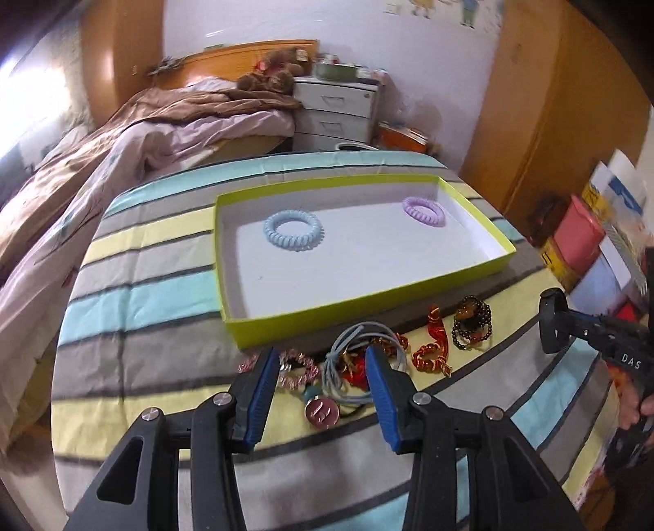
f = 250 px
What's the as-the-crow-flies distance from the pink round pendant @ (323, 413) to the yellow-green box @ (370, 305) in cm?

7.7

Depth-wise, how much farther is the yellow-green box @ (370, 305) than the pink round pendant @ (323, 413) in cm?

3.9

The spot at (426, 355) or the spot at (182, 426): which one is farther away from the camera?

spot at (426, 355)

